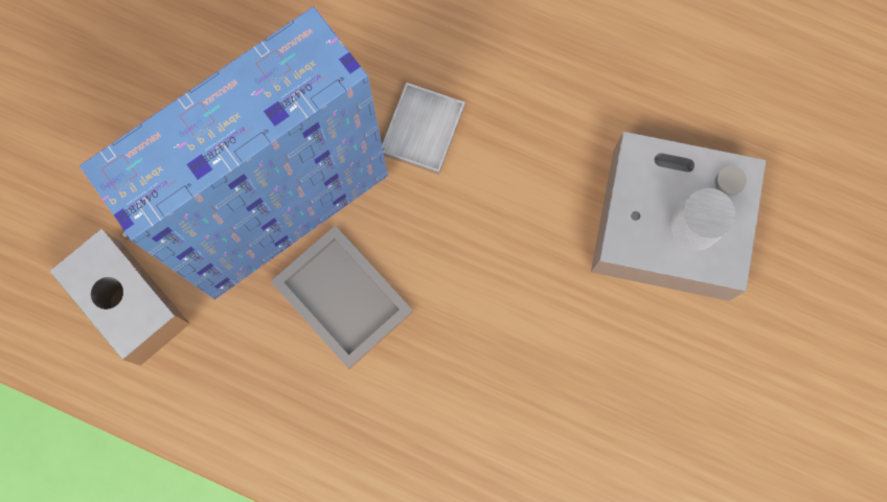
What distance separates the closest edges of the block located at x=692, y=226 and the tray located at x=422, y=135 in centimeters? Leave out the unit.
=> 13.6
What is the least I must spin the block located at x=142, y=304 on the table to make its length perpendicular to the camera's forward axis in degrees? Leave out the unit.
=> 48
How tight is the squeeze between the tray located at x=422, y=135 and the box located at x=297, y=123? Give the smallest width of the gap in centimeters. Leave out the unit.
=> 0.6
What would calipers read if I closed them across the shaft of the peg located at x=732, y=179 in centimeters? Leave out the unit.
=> 2.3
